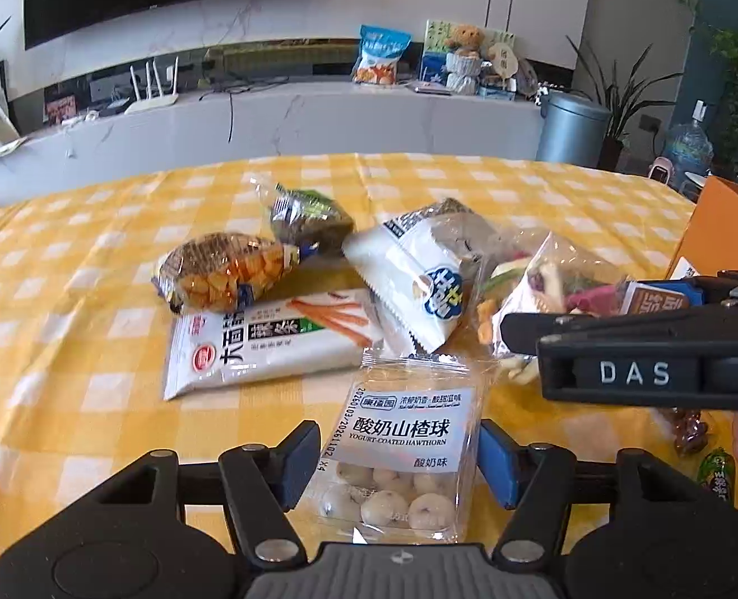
Between the green packet at pixel 310,216 and the blue logo at pixel 444,293, which is nearer the lens? The blue logo, by the look of it.
Of the two, the long white stick-snack packet at pixel 270,342 and point 60,182, which is closest to the camera? The long white stick-snack packet at pixel 270,342 is closer to the camera.
How far does point 100,321 lie from the point of view of this shot? Give it in centimetres. 23.3 cm.
Report the point-to-point distance between point 506,49 and the long white stick-snack packet at pixel 270,342. Give it in centimetres. Approximately 173.1 cm.
How far is point 436,244 from where the picture was taken? Give it in centimetres. Roughly 22.1 cm from the viewpoint.
If I'm looking through this camera, how far away is point 83,76? Give it in centimetres. 123.0 cm, roughly.
depth from camera for point 381,120
Give it in centimetres. Maybe 139.1 cm.
